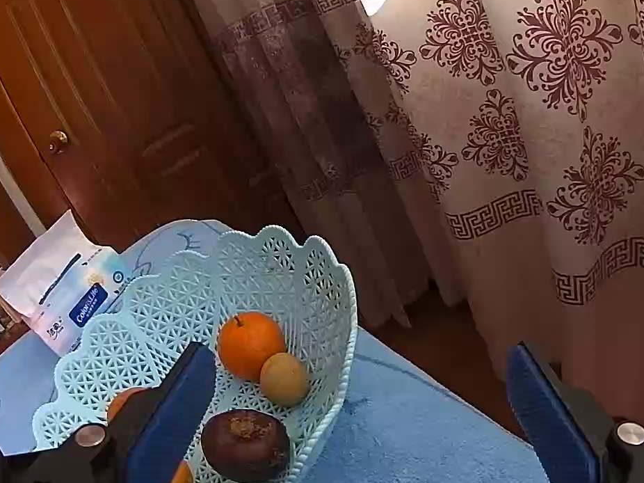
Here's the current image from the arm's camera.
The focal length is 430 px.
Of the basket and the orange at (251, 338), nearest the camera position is the orange.
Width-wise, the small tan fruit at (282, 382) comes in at 27 mm.
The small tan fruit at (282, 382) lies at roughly 203 mm from the camera.
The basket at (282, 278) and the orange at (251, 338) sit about 47 mm from each other.
